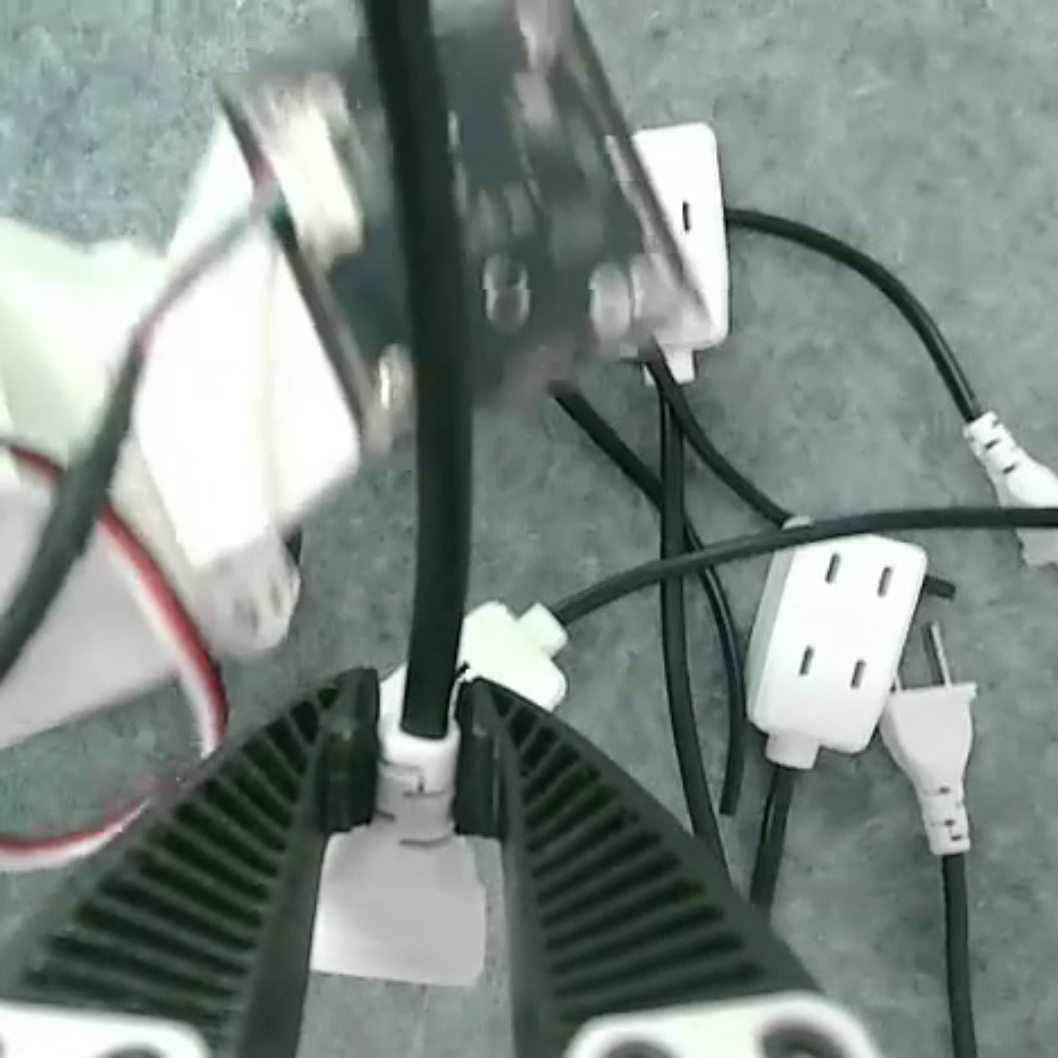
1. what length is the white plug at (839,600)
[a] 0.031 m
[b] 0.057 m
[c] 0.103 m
b
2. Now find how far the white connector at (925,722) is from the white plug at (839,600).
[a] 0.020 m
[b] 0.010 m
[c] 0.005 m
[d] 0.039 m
d
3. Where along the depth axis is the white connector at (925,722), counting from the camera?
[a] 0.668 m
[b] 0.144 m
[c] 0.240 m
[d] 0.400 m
c
